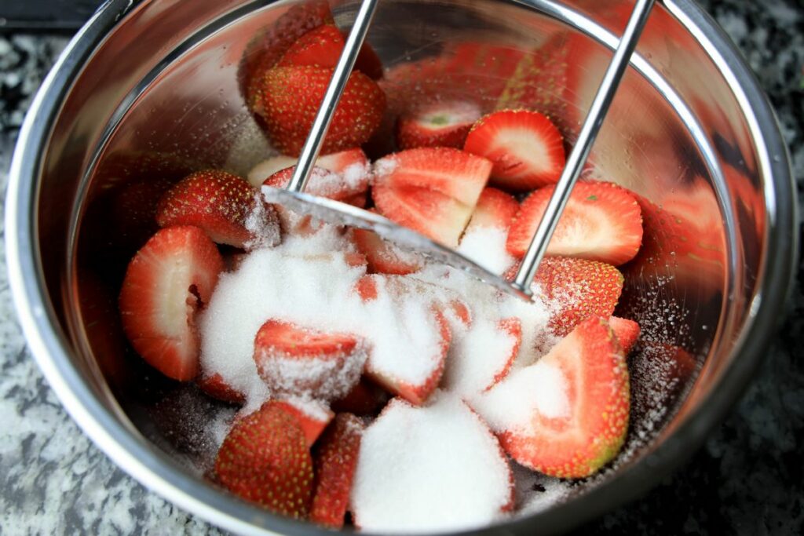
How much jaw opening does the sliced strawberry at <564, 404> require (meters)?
0.030m.
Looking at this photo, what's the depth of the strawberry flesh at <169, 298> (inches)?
10.6in.
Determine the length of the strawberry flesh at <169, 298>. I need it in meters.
0.036m.
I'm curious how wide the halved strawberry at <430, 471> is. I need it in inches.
1.4in.
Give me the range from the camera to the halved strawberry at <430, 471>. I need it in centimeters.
25.7cm.
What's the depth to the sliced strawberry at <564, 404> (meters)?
0.259m.
